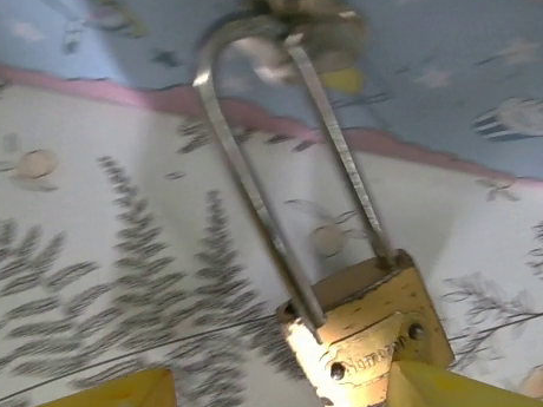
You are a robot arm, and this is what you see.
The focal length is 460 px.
Operator: How far does pixel [131, 395] lie from the point of view of this shot (inches)?
Robot: 3.0 in, roughly.
Operator: Measure the small brass padlock located at [364, 332] to pixel [228, 248], straight line. In inches, please.
Robot: ~1.5 in
Operator: Pixel [89, 92] vs the small brass padlock located at [364, 332], which is nearer the lens?
Robot: It looks like the small brass padlock located at [364, 332] is nearer.
Operator: What distance is there between pixel [342, 277] and pixel [210, 256] (inches)?
Robot: Close to 1.3 in.
Operator: Quick check: how far is pixel [338, 291] from pixel [131, 395] (inches)?
Robot: 1.7 in
Operator: How far back from the lens is pixel [210, 256] (inches)?
Robot: Its depth is about 4.3 in.
